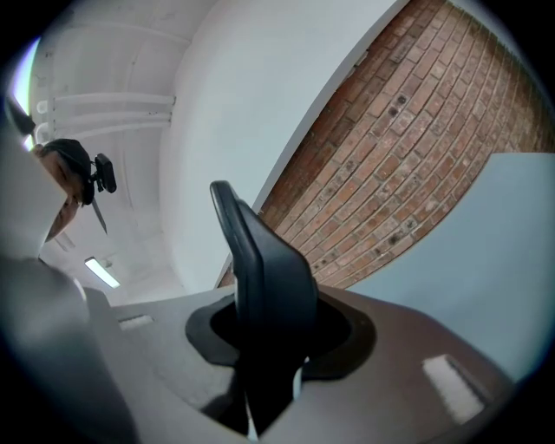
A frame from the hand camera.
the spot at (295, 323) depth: 3.0 inches.
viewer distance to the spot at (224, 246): 35.1 inches.
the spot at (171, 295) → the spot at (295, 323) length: 163.4 inches.
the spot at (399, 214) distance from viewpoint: 16.8 inches.
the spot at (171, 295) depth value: 98.8 inches.
